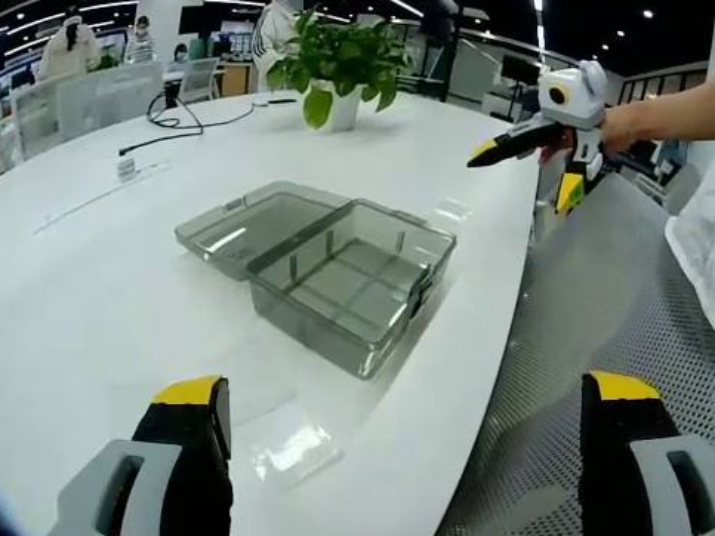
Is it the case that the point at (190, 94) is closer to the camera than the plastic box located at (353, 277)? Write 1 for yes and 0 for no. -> 0
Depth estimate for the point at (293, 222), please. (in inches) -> approximately 12.5 inches
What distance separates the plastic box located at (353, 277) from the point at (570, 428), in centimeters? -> approximately 22.6 centimeters
